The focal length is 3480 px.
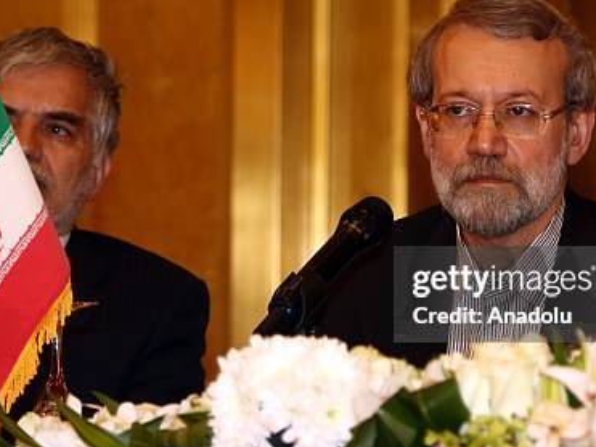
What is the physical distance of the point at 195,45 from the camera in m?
7.95

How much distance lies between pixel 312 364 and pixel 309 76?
5179 millimetres

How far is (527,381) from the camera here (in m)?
2.67

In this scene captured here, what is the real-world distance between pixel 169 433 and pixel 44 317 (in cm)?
137

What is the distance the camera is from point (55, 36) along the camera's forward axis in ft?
20.6

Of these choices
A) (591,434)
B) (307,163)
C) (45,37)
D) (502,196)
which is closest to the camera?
(591,434)

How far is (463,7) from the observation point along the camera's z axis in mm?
5324

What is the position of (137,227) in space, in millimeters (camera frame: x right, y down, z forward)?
(-369, 9, 7994)

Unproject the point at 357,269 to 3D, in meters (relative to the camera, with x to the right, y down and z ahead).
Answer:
(0.10, 0.07, 5.61)

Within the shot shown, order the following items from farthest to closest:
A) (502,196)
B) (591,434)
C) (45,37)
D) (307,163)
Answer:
(307,163), (45,37), (502,196), (591,434)

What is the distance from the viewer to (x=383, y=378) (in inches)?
108

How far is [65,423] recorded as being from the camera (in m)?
3.09

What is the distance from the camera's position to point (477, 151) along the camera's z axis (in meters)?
5.11

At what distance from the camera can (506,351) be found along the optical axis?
9.01 ft

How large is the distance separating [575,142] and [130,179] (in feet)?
9.12

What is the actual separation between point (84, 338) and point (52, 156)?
0.33 meters

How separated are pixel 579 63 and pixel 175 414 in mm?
2472

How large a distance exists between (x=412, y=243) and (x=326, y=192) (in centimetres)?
224

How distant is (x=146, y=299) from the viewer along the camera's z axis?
621 cm

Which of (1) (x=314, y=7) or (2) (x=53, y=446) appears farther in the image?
(1) (x=314, y=7)

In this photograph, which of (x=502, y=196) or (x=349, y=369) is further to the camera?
(x=502, y=196)

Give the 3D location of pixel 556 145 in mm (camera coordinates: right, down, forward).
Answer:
(386, -116, 5189)

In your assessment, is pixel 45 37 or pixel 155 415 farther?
pixel 45 37
